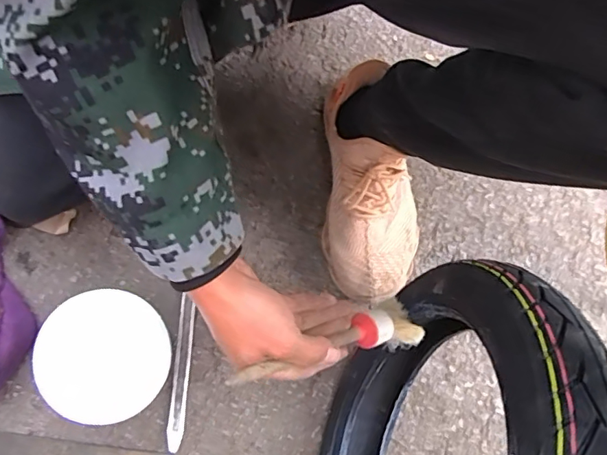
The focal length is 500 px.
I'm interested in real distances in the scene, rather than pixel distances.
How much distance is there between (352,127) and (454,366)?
31.5 centimetres

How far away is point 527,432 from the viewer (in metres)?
0.30

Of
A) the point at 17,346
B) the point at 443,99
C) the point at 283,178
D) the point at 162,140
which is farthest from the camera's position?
the point at 283,178

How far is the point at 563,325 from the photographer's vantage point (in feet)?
1.08

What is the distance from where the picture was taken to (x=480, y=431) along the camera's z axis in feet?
2.01

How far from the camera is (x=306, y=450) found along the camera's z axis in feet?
1.91

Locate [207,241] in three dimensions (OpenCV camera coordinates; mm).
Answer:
(-70, 10, 356)

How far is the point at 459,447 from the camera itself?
1.984 feet

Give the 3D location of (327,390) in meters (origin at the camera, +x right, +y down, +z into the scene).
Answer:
(0.027, 0.195, 0.600)

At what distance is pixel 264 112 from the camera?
664mm

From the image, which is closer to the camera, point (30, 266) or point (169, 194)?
point (169, 194)

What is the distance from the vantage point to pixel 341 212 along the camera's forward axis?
23.07 inches

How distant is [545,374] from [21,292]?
1.824 feet

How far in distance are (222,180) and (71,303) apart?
0.23 metres

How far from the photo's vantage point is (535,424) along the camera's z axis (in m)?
0.29

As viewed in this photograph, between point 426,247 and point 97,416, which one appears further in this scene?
point 426,247

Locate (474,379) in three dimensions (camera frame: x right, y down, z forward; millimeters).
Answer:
(205, 185, 627)

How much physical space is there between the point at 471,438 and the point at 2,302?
0.57 m

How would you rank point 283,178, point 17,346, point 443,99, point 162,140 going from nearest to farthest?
1. point 162,140
2. point 443,99
3. point 17,346
4. point 283,178

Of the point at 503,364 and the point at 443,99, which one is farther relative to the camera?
the point at 443,99

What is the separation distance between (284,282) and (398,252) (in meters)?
0.14

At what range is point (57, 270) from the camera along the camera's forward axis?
591 mm

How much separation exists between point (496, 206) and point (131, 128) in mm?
518
